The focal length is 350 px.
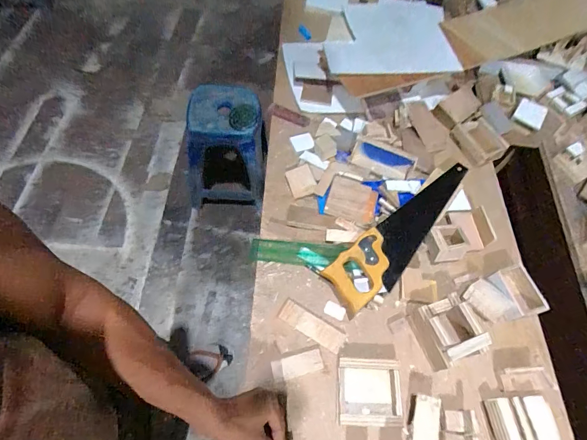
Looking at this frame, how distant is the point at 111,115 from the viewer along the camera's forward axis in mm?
1669

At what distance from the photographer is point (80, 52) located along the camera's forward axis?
1617 mm

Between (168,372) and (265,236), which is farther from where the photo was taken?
(265,236)

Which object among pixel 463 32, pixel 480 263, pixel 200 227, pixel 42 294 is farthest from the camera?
pixel 200 227

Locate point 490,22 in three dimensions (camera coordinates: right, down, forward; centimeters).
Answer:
(54.6, -54.8, 95.7)

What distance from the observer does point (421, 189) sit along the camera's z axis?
715 millimetres

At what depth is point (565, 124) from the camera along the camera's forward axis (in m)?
0.81

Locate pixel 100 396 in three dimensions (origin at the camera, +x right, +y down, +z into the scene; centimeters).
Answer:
(-19.2, 17.5, 34.5)

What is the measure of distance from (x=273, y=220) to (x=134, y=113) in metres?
1.34

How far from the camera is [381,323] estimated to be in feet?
2.01

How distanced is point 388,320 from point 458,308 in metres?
0.12

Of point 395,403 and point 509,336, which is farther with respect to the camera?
point 509,336

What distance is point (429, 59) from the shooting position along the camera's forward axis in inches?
40.07

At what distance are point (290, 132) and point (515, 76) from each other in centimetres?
60.5

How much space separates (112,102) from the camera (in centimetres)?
166.8

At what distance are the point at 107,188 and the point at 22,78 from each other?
24.83 inches

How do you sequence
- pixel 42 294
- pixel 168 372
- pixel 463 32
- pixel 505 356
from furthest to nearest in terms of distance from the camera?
pixel 463 32, pixel 505 356, pixel 168 372, pixel 42 294

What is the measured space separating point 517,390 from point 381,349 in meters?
0.22

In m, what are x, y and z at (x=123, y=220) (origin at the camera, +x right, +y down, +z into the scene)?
(-0.731, 0.002, 1.500)

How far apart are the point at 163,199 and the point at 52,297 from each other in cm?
135.7

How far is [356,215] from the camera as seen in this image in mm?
673

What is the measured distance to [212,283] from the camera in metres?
1.43

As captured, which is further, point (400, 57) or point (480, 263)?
point (400, 57)
